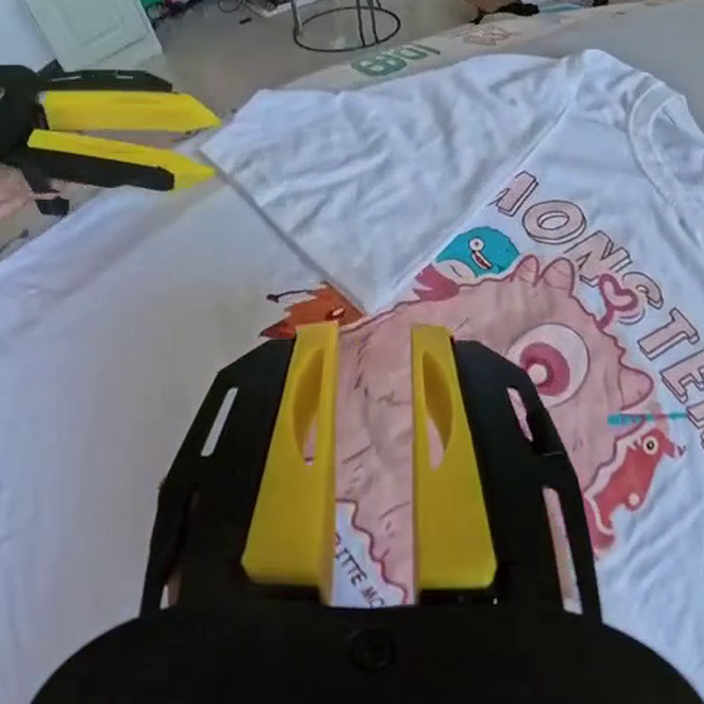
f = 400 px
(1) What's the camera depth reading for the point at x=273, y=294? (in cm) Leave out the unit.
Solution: 21.5
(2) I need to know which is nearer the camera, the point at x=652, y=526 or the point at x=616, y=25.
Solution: point at x=652, y=526
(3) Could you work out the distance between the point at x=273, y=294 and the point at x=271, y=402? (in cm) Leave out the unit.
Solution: 13.3
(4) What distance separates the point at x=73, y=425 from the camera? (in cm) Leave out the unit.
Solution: 20.1
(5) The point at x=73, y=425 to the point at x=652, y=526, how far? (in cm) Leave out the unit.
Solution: 30.2
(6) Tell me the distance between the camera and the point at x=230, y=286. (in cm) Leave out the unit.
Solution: 22.1
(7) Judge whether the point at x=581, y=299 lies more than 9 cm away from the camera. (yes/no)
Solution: yes
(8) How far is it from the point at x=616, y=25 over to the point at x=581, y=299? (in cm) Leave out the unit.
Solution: 41.0
